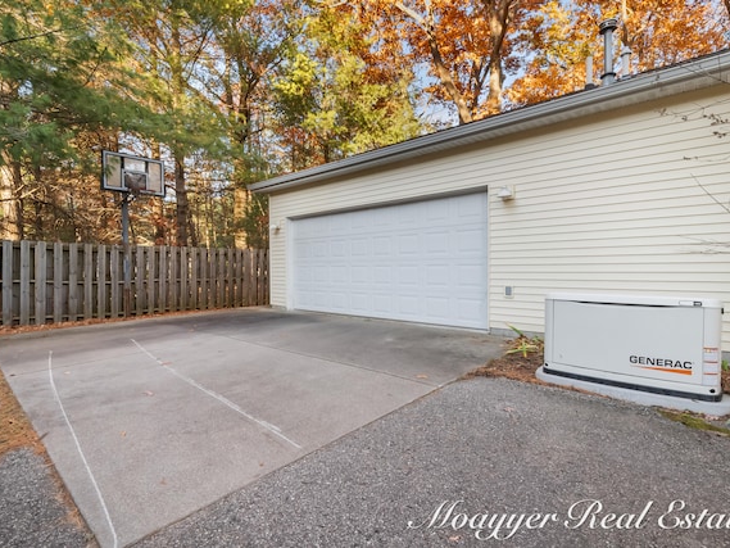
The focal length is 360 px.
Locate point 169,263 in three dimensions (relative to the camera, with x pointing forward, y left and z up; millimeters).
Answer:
(8002, 4331, 228)

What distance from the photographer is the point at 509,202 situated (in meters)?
5.15

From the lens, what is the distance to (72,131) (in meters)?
5.77

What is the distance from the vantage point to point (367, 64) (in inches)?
469

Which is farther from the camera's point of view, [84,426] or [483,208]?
[483,208]

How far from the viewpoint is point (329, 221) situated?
7.70 metres

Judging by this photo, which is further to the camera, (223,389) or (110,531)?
(223,389)

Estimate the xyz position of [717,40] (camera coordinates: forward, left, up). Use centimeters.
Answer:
(1036, -1002, 663)

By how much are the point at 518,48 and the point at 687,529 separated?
1361cm

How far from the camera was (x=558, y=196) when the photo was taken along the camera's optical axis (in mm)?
4741

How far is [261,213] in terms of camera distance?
12.1 meters

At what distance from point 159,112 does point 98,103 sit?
1.91 metres

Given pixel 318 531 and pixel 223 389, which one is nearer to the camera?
pixel 318 531

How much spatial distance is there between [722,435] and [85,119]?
8603mm

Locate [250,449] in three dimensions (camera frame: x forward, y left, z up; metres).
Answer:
(2.10, 0.66, -1.02)

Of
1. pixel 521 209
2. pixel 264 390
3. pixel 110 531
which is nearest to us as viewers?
pixel 110 531

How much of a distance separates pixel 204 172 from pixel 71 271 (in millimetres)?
6038

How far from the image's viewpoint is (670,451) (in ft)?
6.91

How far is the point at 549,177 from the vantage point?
4818mm

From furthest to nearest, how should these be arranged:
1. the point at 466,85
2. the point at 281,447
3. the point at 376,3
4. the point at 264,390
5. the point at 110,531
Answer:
the point at 466,85
the point at 376,3
the point at 264,390
the point at 281,447
the point at 110,531

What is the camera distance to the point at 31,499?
5.44ft

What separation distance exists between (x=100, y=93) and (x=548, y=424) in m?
7.54

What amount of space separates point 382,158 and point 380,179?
44cm
